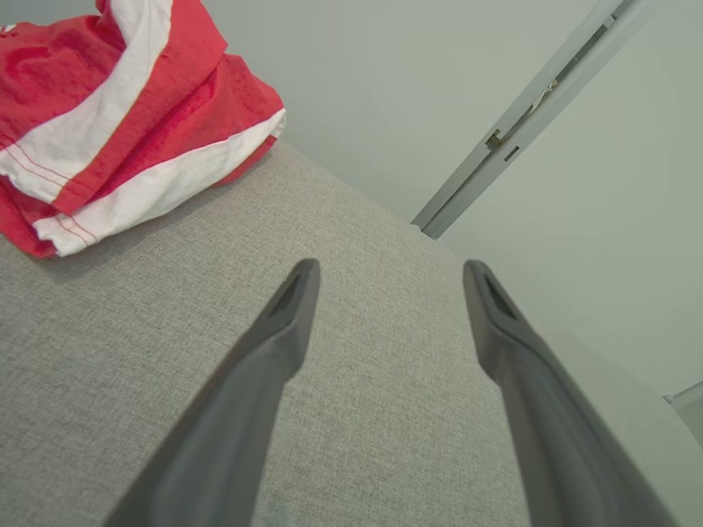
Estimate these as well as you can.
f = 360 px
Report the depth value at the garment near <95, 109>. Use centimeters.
The depth is 19.6 cm.
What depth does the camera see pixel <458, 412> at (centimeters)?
It's about 26.7 cm away.
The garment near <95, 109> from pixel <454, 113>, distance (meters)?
Straight line: 0.584 m.
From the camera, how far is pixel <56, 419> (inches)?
Roughly 6.0 in from the viewpoint.
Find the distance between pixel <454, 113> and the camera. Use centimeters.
About 63.7 cm.
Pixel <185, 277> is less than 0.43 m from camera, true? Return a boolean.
true
